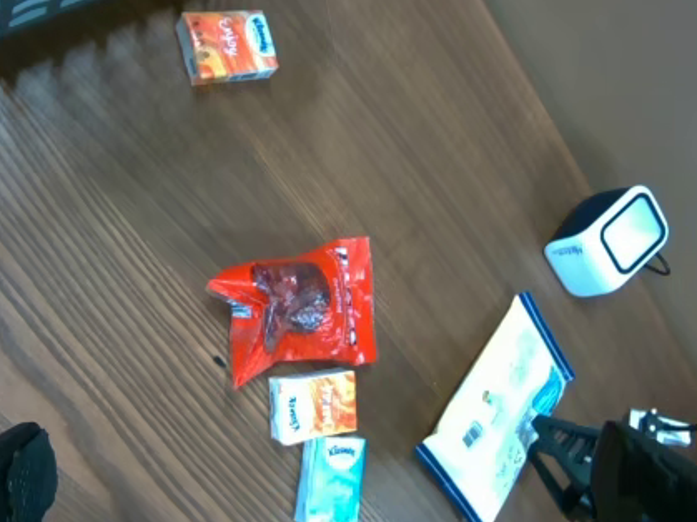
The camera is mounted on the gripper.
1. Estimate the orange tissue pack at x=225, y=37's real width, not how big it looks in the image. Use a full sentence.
The true width of the orange tissue pack at x=225, y=37 is 3.0 inches.
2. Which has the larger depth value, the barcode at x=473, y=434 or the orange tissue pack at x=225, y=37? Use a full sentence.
Of the barcode at x=473, y=434 and the orange tissue pack at x=225, y=37, the more distant from the viewpoint is the barcode.
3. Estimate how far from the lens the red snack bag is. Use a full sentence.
The red snack bag lies at roughly 16.8 inches from the camera.
